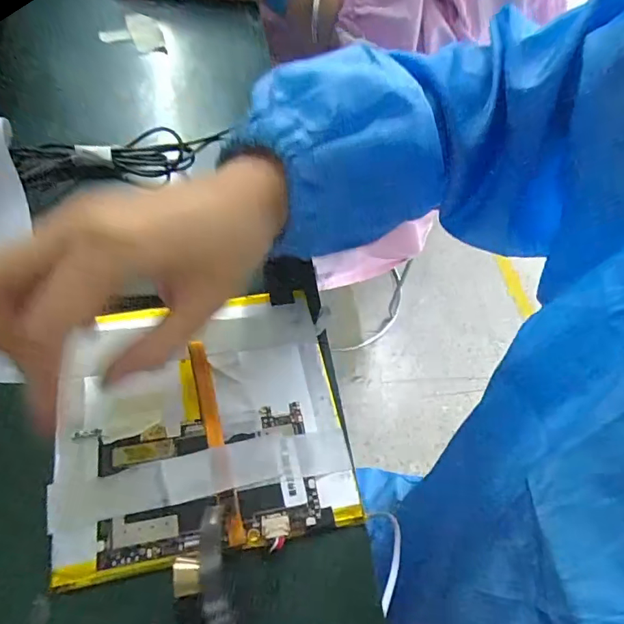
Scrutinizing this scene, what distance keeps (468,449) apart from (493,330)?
915 mm

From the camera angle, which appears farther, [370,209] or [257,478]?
[370,209]

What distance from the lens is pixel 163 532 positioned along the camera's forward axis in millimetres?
199

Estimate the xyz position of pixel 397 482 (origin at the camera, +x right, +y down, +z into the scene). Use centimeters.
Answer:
(8.1, 16.3, 46.1)

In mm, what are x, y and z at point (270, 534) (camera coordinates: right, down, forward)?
(-17, 94, 203)

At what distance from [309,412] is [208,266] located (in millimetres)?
90

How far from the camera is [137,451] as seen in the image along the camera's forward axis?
0.709 feet

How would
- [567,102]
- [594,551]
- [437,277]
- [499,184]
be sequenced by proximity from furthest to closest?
[437,277] → [499,184] → [567,102] → [594,551]

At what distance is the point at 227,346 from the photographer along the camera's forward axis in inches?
9.86

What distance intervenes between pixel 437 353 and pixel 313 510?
3.210 feet

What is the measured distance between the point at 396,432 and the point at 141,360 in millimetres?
879

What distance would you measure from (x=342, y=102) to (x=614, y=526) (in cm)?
21.0

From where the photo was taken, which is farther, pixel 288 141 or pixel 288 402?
pixel 288 402

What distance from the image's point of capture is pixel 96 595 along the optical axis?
0.19 m

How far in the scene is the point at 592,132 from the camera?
0.819 ft

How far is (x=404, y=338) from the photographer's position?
46.45 inches

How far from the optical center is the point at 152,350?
0.19 metres

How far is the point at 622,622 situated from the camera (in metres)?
0.18

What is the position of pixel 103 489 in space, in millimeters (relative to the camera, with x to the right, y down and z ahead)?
(-89, 75, 206)

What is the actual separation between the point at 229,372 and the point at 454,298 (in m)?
1.05

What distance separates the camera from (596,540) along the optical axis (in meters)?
0.20

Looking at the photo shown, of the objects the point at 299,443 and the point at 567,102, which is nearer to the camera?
the point at 299,443

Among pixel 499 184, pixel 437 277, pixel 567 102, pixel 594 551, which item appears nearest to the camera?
pixel 594 551
